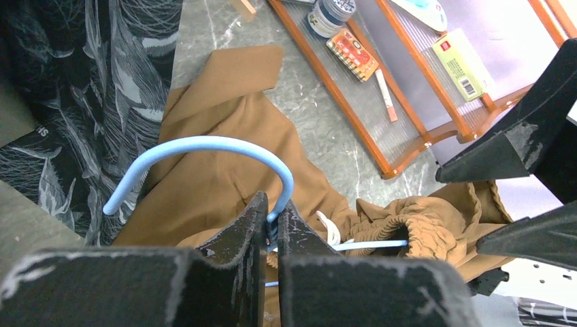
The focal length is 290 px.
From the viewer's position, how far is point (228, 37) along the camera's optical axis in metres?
0.475

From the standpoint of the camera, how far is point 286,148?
0.401 metres

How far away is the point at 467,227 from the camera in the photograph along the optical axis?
217 millimetres

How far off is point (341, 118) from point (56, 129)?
423 millimetres

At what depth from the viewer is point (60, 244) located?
288 millimetres

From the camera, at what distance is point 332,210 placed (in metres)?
0.401

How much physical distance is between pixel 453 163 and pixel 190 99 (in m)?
0.290

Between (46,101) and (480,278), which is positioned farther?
(480,278)

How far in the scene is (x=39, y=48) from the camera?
257 mm

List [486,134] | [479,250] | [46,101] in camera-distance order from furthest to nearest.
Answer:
1. [46,101]
2. [486,134]
3. [479,250]

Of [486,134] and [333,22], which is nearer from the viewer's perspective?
[486,134]

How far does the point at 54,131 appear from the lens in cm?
28.6

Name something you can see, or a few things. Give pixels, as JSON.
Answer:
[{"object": "blue hanger", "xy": [204, 142]}]

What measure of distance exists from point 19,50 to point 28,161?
0.340ft

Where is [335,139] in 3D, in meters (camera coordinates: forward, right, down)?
(0.522, 0.084, -0.045)

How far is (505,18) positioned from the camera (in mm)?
533

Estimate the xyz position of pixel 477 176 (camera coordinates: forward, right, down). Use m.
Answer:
(0.218, 0.143, 0.009)

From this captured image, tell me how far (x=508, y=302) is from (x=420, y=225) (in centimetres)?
63.0
